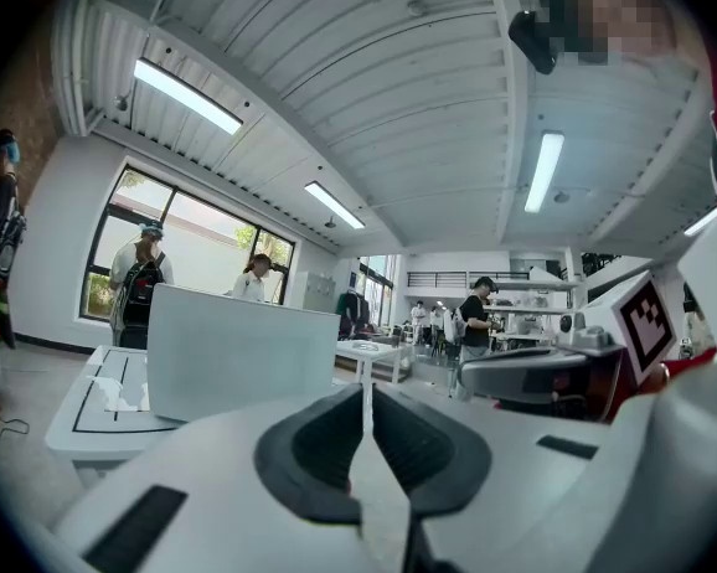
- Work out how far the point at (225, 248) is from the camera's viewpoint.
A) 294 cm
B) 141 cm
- A
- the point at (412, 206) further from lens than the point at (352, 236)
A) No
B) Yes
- A
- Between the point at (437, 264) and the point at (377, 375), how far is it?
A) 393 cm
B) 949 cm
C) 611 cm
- A
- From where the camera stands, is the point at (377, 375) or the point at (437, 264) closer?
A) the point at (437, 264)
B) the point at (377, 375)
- B
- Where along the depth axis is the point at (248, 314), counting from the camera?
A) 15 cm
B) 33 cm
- B
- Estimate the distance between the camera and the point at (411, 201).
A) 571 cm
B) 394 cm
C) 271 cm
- C
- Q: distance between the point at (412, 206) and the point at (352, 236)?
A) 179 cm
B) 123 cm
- A
